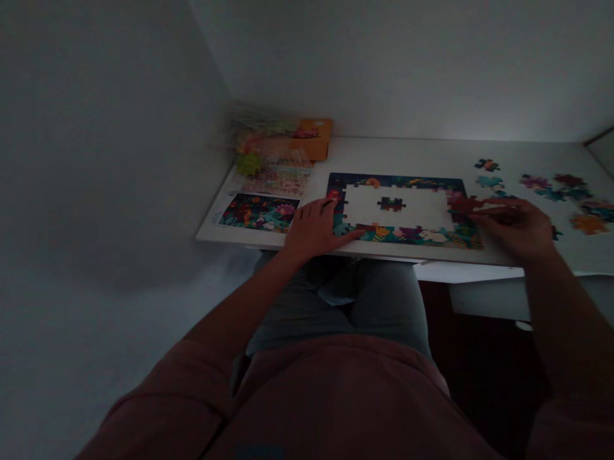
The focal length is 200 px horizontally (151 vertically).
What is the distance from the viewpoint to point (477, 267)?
51.6 centimetres

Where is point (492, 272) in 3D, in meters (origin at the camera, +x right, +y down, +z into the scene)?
(0.492, 0.150, 0.514)

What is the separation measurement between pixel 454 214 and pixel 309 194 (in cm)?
31.2

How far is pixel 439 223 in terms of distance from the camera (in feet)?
1.300

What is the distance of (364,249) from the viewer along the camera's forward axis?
381mm

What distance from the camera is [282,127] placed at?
453mm

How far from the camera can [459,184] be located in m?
0.443

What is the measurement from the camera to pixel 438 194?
1.415 ft

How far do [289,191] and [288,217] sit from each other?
0.296ft

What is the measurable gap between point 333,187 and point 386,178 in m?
0.131

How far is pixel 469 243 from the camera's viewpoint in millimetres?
371

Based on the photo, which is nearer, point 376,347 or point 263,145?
point 376,347

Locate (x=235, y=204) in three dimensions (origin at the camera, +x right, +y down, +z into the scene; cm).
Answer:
(-16.3, -7.7, 45.2)

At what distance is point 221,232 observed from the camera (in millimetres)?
423

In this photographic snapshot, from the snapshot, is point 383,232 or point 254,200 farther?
point 254,200

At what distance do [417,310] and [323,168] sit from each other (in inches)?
19.78

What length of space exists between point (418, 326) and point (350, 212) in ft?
1.172

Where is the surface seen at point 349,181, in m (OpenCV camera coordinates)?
(0.101, -0.154, 0.469)

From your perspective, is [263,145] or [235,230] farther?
[263,145]

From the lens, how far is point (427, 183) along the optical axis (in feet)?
1.471

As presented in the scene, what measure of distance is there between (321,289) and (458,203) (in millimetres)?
611
